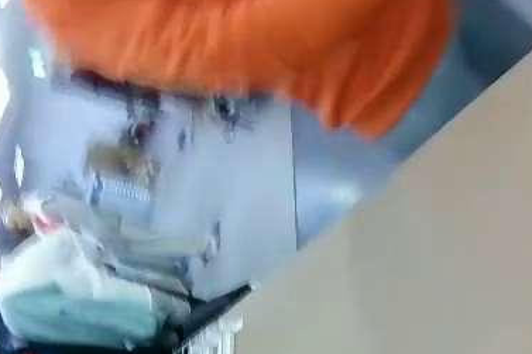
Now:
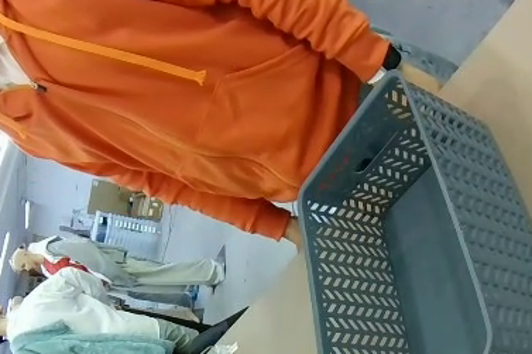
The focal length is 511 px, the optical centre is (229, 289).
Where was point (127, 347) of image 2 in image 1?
[118, 315]
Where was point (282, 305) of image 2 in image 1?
[294, 286]
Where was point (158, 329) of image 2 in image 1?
[151, 299]
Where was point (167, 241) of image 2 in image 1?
[160, 211]
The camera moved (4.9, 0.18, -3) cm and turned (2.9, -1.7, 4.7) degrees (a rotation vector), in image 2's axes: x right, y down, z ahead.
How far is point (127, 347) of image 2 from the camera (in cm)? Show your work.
Same point in image 1: (118, 315)
Lens distortion: small
Without the rotation = (118, 315) rotated by (-2.9, 1.7, -4.7) degrees = (137, 349)
Shift in x = 137 - 127 = 10 px
Pixels from centre = 137 - 229 = -92 px
Depth = (focal length × move right - pixels from centre × move ahead) / shift = (511 × 4.9 - (-92) × (-3)) / 10 = (2503.9 - 276) / 10 = 2227.9 / 10 = 222.8 cm
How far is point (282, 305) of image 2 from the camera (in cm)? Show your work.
Same point in image 1: (294, 286)
Lens distortion: small
Without the rotation = (294, 286) rotated by (-2.9, 1.7, -4.7) degrees = (310, 306)
Shift in x = 310 - 282 = 28 px
Pixels from centre = 310 - 229 = 81 px
Depth = (focal length × move right - pixels from centre × move ahead) / shift = (511 × 4.9 - 81 × (-3)) / 28 = (2503.9 - (-243)) / 28 = 2746.9 / 28 = 98.1 cm
